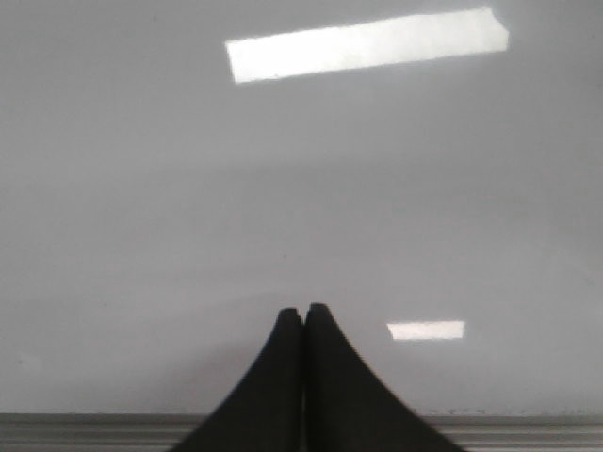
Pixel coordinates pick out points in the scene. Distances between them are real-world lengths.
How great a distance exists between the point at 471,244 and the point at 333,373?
9.2cm

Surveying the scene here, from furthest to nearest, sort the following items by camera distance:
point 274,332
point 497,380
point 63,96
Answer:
1. point 63,96
2. point 497,380
3. point 274,332

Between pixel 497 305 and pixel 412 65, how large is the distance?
0.087 metres

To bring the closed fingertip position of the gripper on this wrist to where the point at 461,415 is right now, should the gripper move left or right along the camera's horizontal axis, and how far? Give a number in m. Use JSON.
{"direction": "right", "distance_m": 0.049}

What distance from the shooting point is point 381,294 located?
0.156 meters

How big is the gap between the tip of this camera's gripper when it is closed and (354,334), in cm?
4.2

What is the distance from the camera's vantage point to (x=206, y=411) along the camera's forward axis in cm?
15.5

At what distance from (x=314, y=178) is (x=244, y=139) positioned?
2.8cm

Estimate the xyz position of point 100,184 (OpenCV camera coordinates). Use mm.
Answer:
(-73, -12, 166)

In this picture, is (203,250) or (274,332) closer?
(274,332)

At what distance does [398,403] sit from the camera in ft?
0.241

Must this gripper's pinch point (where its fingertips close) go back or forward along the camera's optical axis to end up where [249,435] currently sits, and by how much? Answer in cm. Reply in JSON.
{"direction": "back", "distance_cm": 5.3}

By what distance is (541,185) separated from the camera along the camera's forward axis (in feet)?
0.515

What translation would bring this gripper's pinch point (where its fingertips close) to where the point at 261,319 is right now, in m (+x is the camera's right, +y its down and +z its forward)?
(-0.016, 0.003, 0.040)

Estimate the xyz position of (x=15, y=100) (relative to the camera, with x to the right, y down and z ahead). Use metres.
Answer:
(-0.106, -0.042, 0.170)

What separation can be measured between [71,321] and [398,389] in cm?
11.3

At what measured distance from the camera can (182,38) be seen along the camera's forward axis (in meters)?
0.169

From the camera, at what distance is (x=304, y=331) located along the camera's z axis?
0.099m

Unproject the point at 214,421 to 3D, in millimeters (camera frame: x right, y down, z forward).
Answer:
(-13, 30, 69)

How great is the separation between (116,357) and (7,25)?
0.130 m

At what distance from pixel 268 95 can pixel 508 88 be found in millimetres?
83

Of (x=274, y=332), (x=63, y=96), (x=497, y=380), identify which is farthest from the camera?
(x=63, y=96)

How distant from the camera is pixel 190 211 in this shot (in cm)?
16.3

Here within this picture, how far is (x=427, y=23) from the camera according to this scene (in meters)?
0.164

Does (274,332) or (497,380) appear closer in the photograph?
(274,332)

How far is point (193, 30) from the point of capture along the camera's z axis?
6.63 inches
